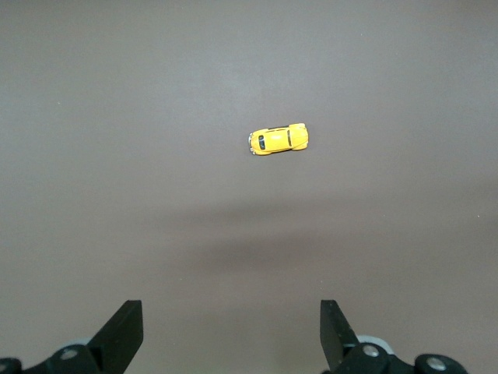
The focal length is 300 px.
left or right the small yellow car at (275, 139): Right
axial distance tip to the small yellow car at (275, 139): 40.3 centimetres
